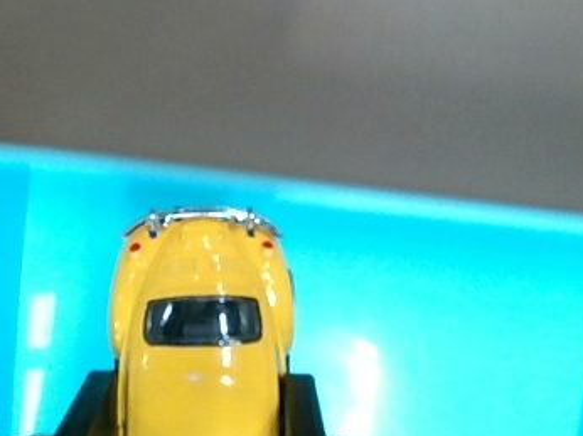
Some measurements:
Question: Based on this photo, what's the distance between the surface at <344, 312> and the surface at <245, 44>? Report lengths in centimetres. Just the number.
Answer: 13.9

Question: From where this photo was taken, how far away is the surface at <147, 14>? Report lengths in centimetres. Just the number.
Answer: 30.1

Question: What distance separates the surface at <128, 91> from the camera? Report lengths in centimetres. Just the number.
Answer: 30.7

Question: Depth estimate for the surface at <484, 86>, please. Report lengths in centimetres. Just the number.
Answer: 31.2

